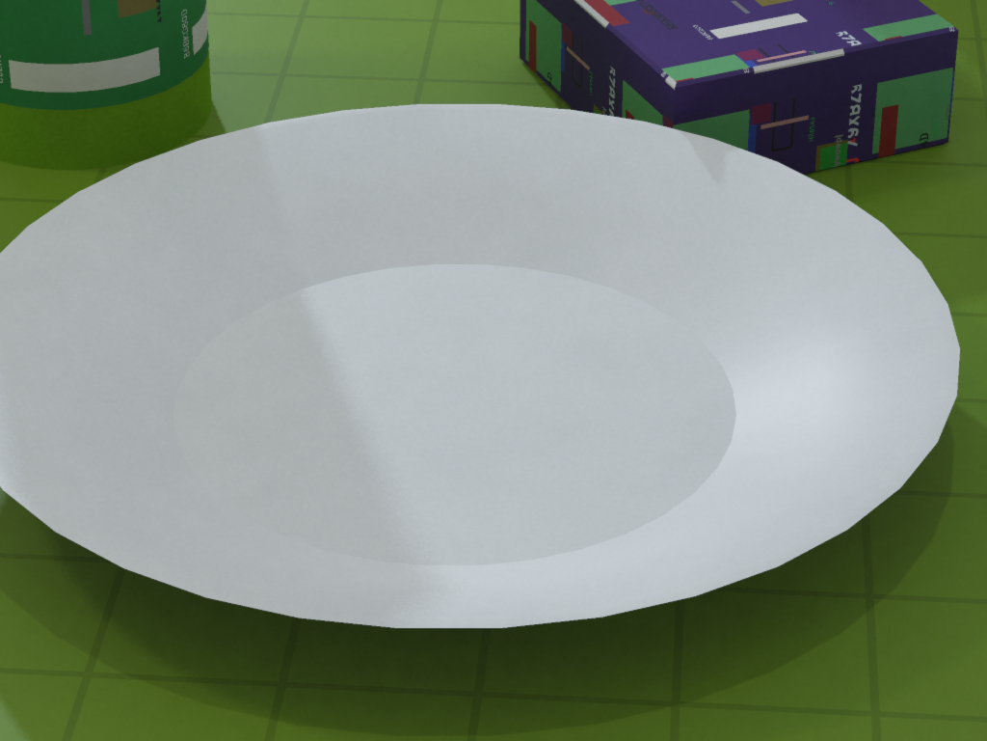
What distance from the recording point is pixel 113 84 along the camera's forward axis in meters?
0.641

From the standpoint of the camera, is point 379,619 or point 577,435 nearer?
point 379,619

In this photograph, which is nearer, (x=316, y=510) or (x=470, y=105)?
(x=316, y=510)

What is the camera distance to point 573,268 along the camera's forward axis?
60.2 centimetres

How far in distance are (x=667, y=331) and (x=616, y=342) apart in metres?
0.011

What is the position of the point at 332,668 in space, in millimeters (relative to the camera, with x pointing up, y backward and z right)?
(-51, -495, -28)

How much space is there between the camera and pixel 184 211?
23.68 inches

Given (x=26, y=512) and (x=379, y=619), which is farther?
(x=26, y=512)

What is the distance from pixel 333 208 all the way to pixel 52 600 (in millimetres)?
132

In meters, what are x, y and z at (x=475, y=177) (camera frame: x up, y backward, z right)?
(0.041, -0.619, -0.004)

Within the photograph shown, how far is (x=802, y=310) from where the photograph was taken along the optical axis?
1.884ft

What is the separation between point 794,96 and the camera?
63.5 cm

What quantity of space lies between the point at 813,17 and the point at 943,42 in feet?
0.096

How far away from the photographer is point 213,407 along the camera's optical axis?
558mm

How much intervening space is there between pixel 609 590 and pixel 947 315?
108 mm

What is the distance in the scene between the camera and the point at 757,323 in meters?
0.577

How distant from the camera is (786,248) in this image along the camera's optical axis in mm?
589
